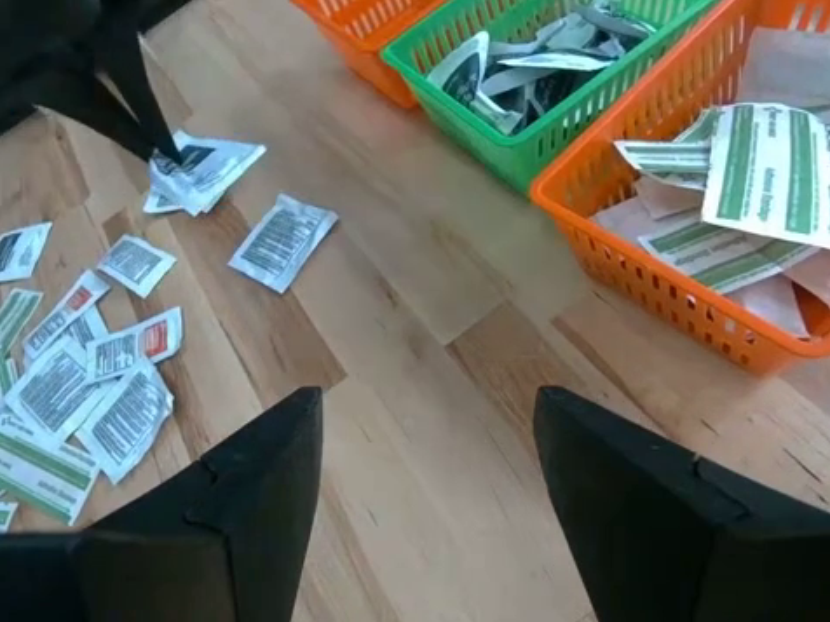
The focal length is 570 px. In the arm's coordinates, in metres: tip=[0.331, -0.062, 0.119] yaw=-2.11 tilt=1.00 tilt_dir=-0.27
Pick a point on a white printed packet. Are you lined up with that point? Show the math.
White printed packet: pixel (290, 232)
Where the gripper would land if it went straight down: (540, 538)
Offset right in the image ≈ -0.116 m
Offset up in the image ≈ 0.175 m
Image right, in the arm's axes = (cos(yaw), sin(yaw)) = (cos(-2.11), sin(-2.11)) = (-0.513, -0.858)
Image up, in the arm's axes = (-sin(yaw), cos(yaw)) = (0.858, -0.513)
Move = offset right × image right + offset up × image up = -0.116 × (-0.513, -0.858) + 0.175 × (0.858, -0.513) = (0.210, 0.010) m
New position = tip + move = (0.331, -0.062) + (0.210, 0.010) = (0.541, -0.052) m
Length of the move = √(0.210² + 0.010²) = 0.210 m
Lined up (within 0.02 m)? 0.210 ≥ 0.02, so no
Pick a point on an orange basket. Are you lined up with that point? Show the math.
Orange basket: pixel (689, 82)
Where the gripper would land if it went straight down: (540, 538)
Offset right in the image ≈ 0.095 m
Offset up in the image ≈ 0.171 m
Image right, in the arm's axes = (cos(yaw), sin(yaw)) = (cos(-2.11), sin(-2.11)) = (-0.513, -0.858)
Image up, in the arm's axes = (-sin(yaw), cos(yaw)) = (0.858, -0.513)
Move = offset right × image right + offset up × image up = 0.095 × (-0.513, -0.858) + 0.171 × (0.858, -0.513) = (0.098, -0.169) m
New position = tip + move = (0.331, -0.062) + (0.098, -0.169) = (0.429, -0.231) m
Length of the move = √(0.098² + (-0.169)²) = 0.195 m
Lined up (within 0.02 m)? 0.195 ≥ 0.02, so no
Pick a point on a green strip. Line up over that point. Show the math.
Green strip: pixel (27, 450)
Where the gripper would land if it went straight down: (540, 538)
Offset right in the image ≈ -0.270 m
Offset up in the image ≈ 0.061 m
Image right, in the arm's axes = (cos(yaw), sin(yaw)) = (cos(-2.11), sin(-2.11)) = (-0.513, -0.858)
Image up, in the arm's axes = (-sin(yaw), cos(yaw)) = (0.858, -0.513)
Move = offset right × image right + offset up × image up = -0.270 × (-0.513, -0.858) + 0.061 × (0.858, -0.513) = (0.191, 0.200) m
New position = tip + move = (0.331, -0.062) + (0.191, 0.200) = (0.522, 0.138) m
Length of the move = √(0.191² + 0.200²) = 0.277 m
Already lined up (within 0.02 m)? 0.277 ≥ 0.02, so no
